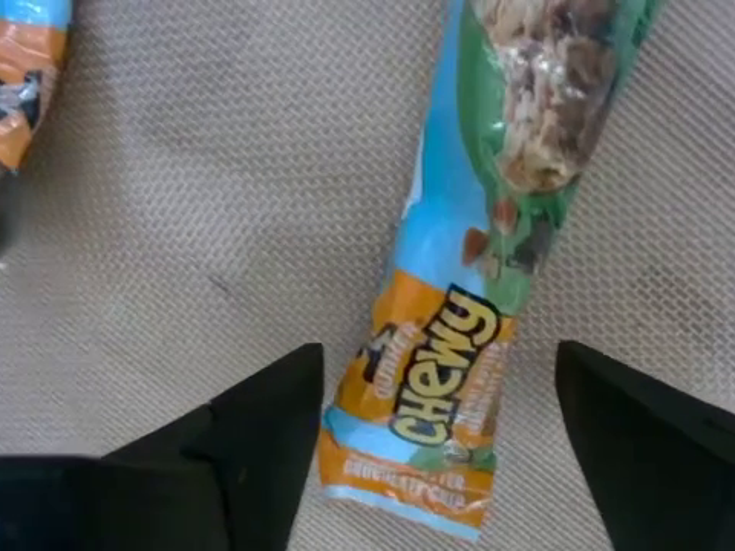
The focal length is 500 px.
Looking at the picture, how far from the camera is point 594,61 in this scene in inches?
3.34

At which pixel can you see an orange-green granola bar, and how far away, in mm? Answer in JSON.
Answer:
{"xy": [495, 291], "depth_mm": 90}

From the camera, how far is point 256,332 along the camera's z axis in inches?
4.86

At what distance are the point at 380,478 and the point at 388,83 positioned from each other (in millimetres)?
84

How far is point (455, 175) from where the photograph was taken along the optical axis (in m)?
0.094

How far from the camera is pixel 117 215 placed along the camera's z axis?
0.122 meters

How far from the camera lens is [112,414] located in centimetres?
13.4

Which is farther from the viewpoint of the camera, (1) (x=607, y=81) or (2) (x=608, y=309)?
(2) (x=608, y=309)

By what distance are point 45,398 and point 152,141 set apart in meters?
0.075

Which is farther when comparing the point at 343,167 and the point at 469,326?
the point at 343,167

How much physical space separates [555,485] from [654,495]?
0.055 m

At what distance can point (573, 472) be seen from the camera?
0.390ft

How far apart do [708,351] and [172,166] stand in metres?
0.131

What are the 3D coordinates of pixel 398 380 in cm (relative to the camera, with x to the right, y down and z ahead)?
(0.6, 2.0, 9.6)

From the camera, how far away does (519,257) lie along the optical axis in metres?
0.090

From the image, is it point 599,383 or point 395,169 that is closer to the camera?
point 599,383

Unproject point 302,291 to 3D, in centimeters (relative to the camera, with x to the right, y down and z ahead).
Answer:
(-1.5, 0.4, 12.0)

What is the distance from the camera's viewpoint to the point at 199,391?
0.129 metres
